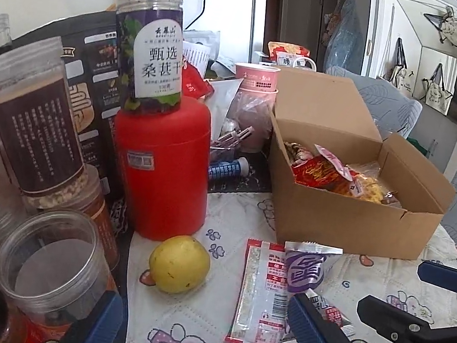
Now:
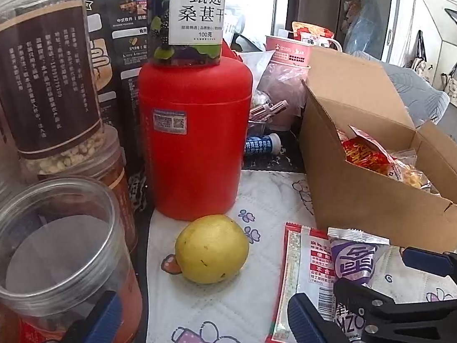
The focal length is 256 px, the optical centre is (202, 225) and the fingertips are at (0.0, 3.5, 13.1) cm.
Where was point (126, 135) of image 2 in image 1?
[109, 167]
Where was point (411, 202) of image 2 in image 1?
[365, 214]
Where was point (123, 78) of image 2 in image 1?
[104, 117]
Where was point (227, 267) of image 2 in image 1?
[190, 279]
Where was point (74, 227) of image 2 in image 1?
[67, 248]
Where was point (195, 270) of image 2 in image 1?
[165, 282]
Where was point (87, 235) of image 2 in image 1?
[77, 254]
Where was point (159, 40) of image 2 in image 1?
[127, 93]
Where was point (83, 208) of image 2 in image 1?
[73, 234]
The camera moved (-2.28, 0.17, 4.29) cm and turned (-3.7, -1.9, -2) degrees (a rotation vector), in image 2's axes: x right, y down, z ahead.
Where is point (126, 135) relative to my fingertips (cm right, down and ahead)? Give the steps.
Same point in image 1: (109, 167)
Lens distortion: too large to triangulate
Depth ~ 27.3 cm
Right of the camera ~ -8.8 cm
Down from the camera ~ -10.4 cm
Offset = (right, down, depth) - fingertips = (-8.8, -10.4, 27.3) - (0.0, 3.5, 13.1) = (-8.8, -13.9, 14.2) cm
If I closed now, would that point be between the fingertips? no
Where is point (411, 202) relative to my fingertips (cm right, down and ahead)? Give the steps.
Same point in image 1: (365, 214)
Lens distortion: too large to triangulate
Depth ~ 19.0 cm
Right of the camera ~ 20.8 cm
Down from the camera ~ -2.2 cm
Offset = (right, down, depth) - fingertips = (20.8, -2.2, 19.0) - (0.0, 3.5, 13.1) = (20.8, -5.7, 5.9) cm
If I closed now, would that point be between the fingertips? no
